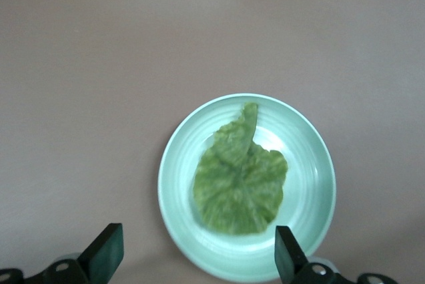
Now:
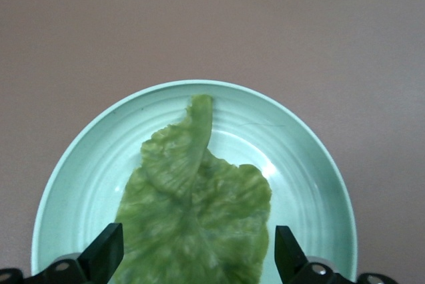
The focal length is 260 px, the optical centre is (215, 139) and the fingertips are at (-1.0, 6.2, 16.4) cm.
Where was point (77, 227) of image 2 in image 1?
[174, 178]
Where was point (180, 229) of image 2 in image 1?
[233, 185]
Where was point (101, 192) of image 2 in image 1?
[187, 159]
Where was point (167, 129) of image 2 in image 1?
[229, 125]
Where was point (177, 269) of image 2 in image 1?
[229, 207]
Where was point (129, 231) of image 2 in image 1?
[204, 183]
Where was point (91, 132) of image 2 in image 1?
[185, 124]
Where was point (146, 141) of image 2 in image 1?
[217, 131]
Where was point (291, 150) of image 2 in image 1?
[303, 142]
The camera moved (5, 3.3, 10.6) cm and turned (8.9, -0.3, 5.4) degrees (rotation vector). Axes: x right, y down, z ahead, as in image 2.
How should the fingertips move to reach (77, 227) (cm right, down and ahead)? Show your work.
Same point in image 1: (174, 178)
Lens distortion: small
Corrected for the turn = (174, 178) rotated by (-8.9, 0.3, -5.4) degrees = (180, 224)
Shift in x = 180 - 77 = 103 px
Pixels from centre = 180 - 215 = -35 px
Depth = (focal length * move right - pixels from centre * move ahead) / shift = (260 * 5 - (-35) * 10.6) / 103 = (1300 - (-371)) / 103 = 1671 / 103 = 16.2 cm
Right of the camera = (x - centre x) * depth / focal length = (77 - 215) * 16.2 / 260 = -8.6 cm
Down from the camera = (y - centre y) * depth / focal length = (227 - 139) * 16.2 / 260 = 5.5 cm
Offset = (right, down, depth) - fingertips = (-8.6, 5.5, 16.2) - (-1.0, 6.2, 16.4) = (-7.6, -0.7, -0.2) cm
Is that point where the fingertips would close? no
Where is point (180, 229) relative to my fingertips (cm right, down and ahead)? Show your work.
Same point in image 1: (233, 185)
Lens distortion: small
Corrected for the turn = (233, 185) rotated by (-8.9, 0.3, -5.4) degrees = (242, 226)
Shift in x = 242 - 180 = 62 px
Pixels from centre = 242 - 215 = 27 px
Depth = (focal length * move right - pixels from centre * move ahead) / shift = (260 * 5 - 27 * 10.6) / 62 = (1300 - 286.2) / 62 = 1013.8 / 62 = 16.4 cm
Right of the camera = (x - centre x) * depth / focal length = (180 - 215) * 16.4 / 260 = -2.2 cm
Down from the camera = (y - centre y) * depth / focal length = (229 - 139) * 16.4 / 260 = 5.7 cm
Offset = (right, down, depth) - fingertips = (-2.2, 5.7, 16.4) - (-1.0, 6.2, 16.4) = (-1.2, -0.5, 0.0) cm
Is that point where the fingertips would close? yes
